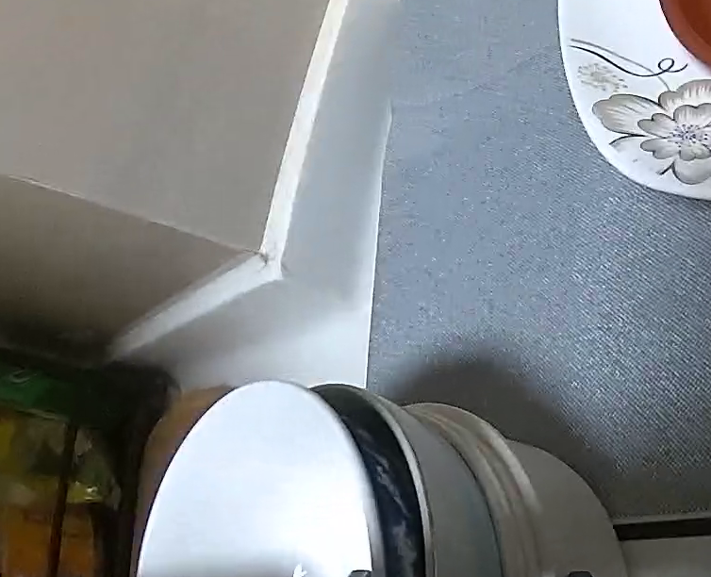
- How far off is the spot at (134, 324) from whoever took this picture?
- Approximately 48.7 cm
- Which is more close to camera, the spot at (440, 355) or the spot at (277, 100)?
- The spot at (440, 355)
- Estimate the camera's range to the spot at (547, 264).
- Approximately 23.5 cm
